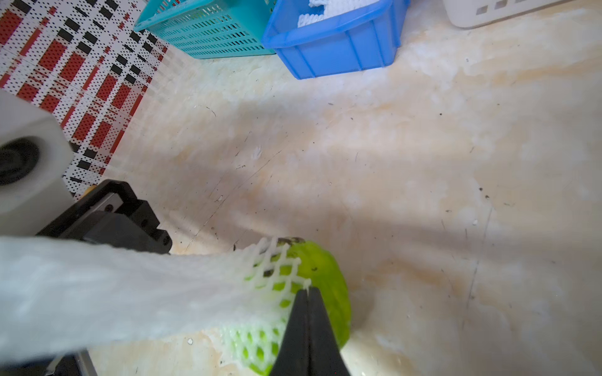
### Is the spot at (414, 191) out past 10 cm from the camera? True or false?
true

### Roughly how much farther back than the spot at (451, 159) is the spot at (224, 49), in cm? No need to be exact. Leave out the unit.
21

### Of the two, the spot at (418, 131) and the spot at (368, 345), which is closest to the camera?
spot at (368, 345)

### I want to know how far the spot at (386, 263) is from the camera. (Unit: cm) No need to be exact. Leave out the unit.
15

